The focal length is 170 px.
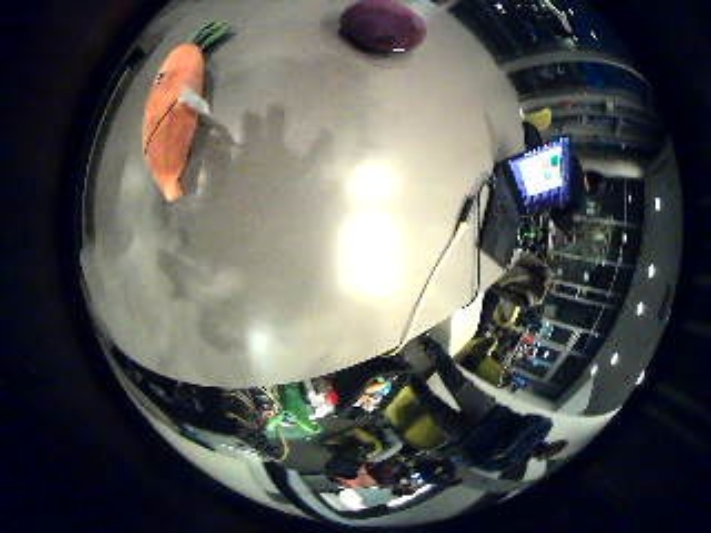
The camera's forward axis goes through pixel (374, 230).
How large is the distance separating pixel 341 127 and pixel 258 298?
211 millimetres

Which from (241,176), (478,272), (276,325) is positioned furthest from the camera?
(478,272)

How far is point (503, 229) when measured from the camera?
435mm

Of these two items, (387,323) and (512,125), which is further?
(512,125)

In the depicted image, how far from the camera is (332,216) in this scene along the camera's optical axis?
180 mm

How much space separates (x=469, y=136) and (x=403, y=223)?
0.272 meters

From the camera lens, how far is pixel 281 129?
0.463 ft

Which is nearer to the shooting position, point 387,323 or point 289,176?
point 289,176

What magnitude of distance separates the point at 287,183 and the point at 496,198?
0.468 metres

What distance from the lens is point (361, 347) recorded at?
0.216 m

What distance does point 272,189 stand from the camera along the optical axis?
0.145m

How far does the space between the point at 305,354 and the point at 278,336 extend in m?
0.048

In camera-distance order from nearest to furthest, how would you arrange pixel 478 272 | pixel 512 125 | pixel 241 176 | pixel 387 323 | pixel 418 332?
1. pixel 241 176
2. pixel 387 323
3. pixel 418 332
4. pixel 478 272
5. pixel 512 125

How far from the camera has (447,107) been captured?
27.3cm

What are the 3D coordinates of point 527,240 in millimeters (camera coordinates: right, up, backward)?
(651, -87, -557)

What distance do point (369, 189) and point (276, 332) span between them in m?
0.207

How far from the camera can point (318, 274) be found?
6.96 inches

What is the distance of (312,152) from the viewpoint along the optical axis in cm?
16.1

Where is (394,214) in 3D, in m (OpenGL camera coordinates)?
(0.023, 0.009, -0.226)

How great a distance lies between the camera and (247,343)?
13.2cm

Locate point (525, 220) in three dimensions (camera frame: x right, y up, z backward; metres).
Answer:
(0.659, 0.000, -0.581)

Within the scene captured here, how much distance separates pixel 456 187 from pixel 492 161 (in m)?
0.215

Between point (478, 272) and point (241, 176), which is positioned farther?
point (478, 272)
